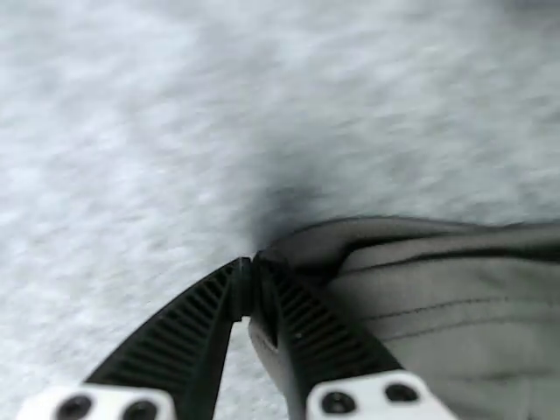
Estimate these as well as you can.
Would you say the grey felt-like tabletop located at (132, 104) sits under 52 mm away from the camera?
No
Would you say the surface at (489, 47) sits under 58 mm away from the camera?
No
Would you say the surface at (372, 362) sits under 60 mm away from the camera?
No
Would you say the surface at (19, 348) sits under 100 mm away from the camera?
No
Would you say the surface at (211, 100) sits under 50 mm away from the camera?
No
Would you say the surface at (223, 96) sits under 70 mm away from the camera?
No
